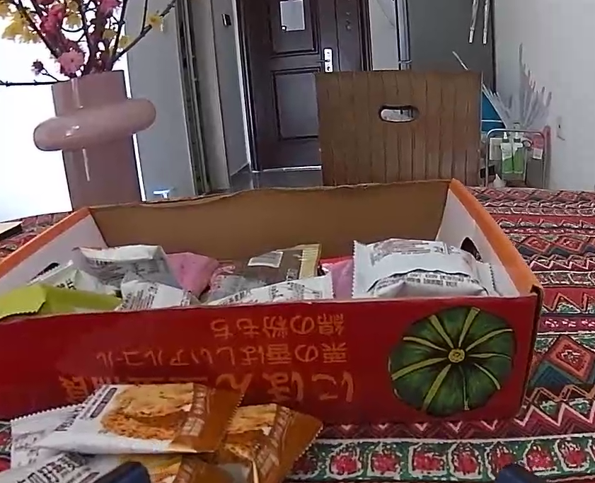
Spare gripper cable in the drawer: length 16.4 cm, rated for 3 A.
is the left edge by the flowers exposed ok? no, blown out bright
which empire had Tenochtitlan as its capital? the Aztec Empire
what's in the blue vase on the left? vase is pink, holds flowers
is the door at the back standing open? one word No
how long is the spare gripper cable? The spare gripper cable is 16.4 cm long.
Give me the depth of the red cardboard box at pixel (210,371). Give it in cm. 23.5
